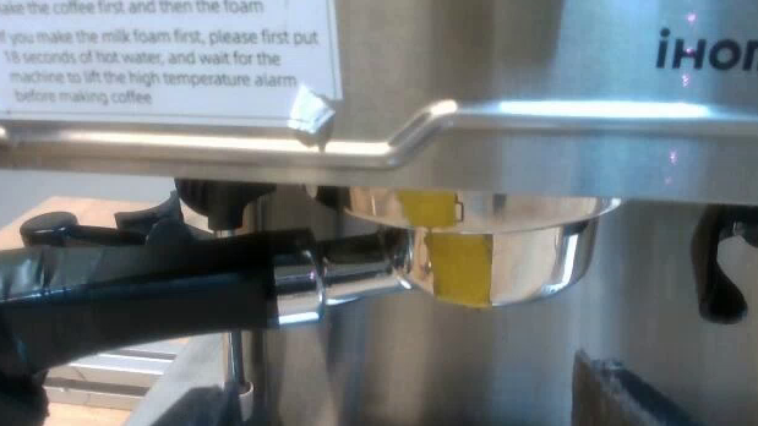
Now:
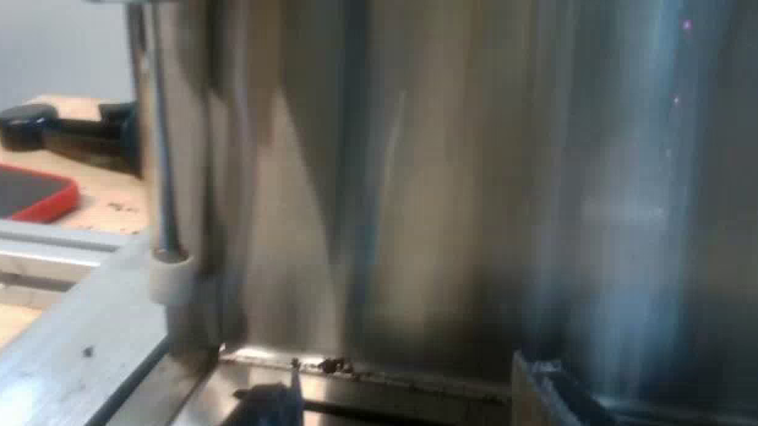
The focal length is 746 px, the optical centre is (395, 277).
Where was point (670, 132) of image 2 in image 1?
[581, 302]
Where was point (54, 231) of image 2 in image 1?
hidden
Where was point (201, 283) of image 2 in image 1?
[256, 404]
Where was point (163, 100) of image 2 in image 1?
hidden
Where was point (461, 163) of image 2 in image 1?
[444, 320]
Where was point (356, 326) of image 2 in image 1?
out of view
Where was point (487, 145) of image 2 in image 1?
[462, 308]
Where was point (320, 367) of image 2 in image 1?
out of view
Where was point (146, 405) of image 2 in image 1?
out of view
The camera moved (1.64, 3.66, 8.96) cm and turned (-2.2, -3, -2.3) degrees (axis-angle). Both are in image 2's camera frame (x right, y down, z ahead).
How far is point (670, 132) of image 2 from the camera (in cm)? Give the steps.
In image 1: (581, 302)
Lens distortion: small
Corrected for the turn = (581, 302) rotated by (2.2, 3, 2.3) degrees = (622, 282)
Shift in y = 282 − 132 = 150 px
Pixels from centre = 282 − 277 = 5 px
Depth = (focal length × move down − pixels from centre × move ahead) / shift = (746 × 3.66 − 5 × 8.96) / 150 = (2730.36 − 44.8) / 150 = 2685.56 / 150 = 17.9 cm
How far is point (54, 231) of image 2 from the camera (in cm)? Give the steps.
In image 1: hidden, so can't triangulate
Depth by eye ≈ 37.4 cm
